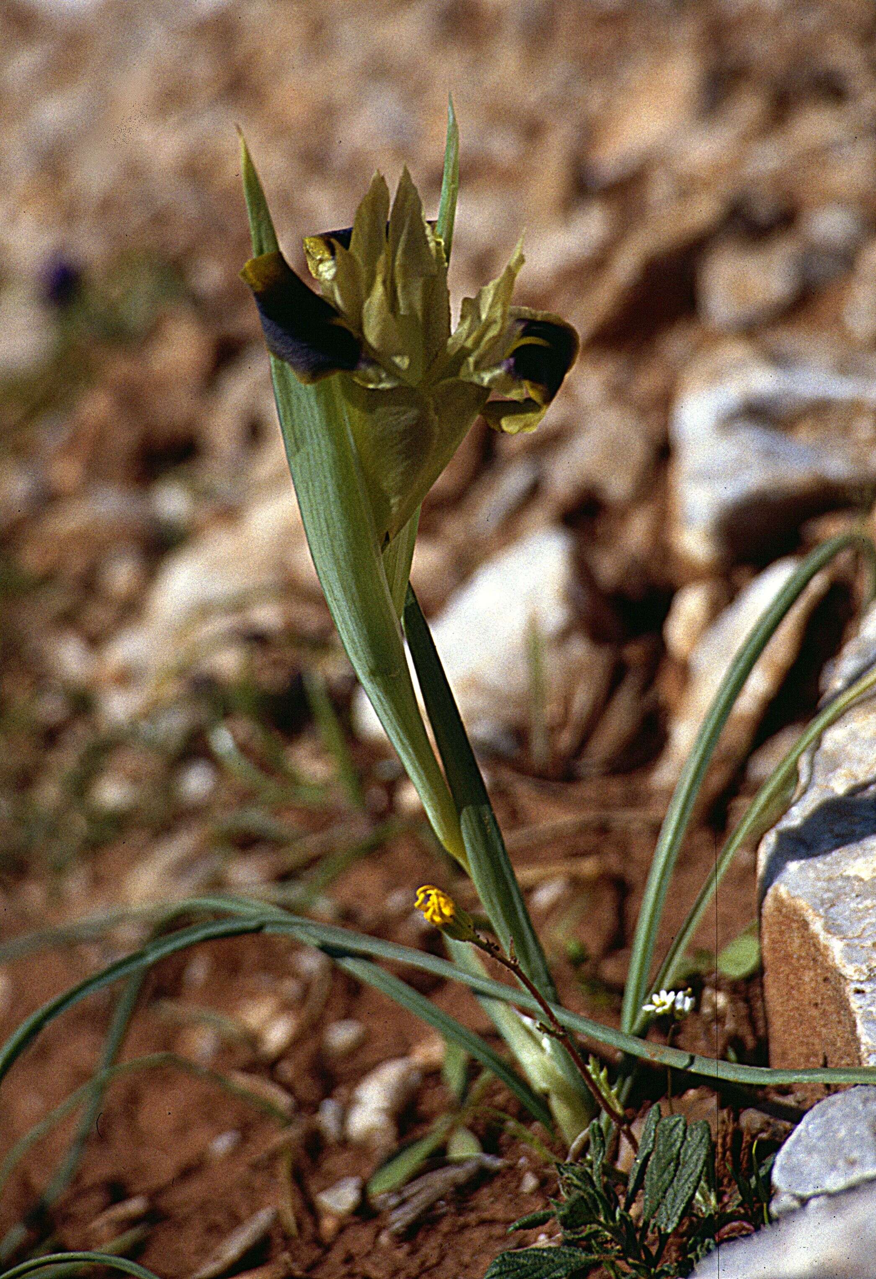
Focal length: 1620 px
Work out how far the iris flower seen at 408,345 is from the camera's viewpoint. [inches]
9.8 in
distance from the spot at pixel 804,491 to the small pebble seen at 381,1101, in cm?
20.1 cm
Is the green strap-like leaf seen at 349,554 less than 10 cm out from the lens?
no
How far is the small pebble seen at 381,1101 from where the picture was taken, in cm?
33.6 cm
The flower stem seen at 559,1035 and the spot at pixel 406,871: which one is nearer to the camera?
the flower stem seen at 559,1035
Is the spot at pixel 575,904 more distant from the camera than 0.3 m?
yes
